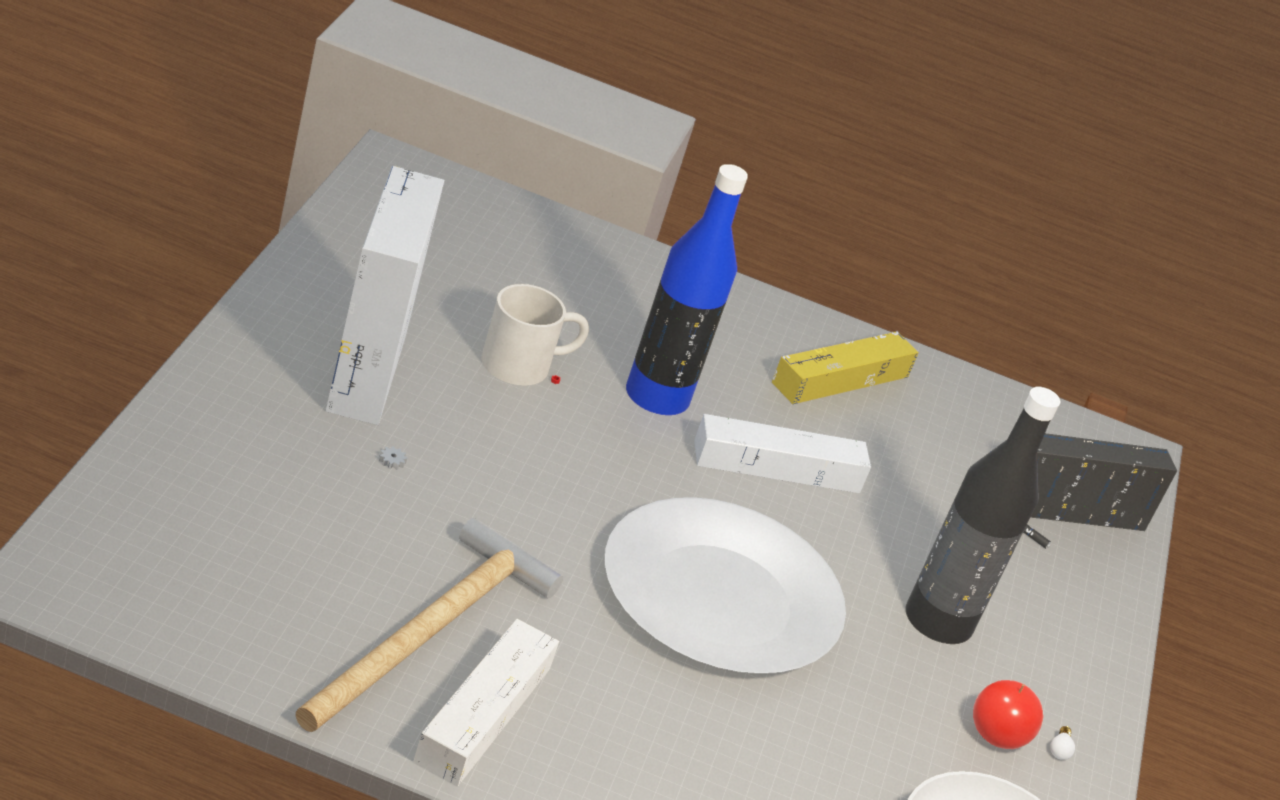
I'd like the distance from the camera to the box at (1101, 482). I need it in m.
2.44
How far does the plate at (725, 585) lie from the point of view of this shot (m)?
2.23
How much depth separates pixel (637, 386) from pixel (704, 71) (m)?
2.55
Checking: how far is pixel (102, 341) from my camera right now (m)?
3.66
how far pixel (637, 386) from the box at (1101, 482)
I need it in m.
0.53
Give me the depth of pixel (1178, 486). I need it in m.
4.16
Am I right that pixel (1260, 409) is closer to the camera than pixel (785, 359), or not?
nope
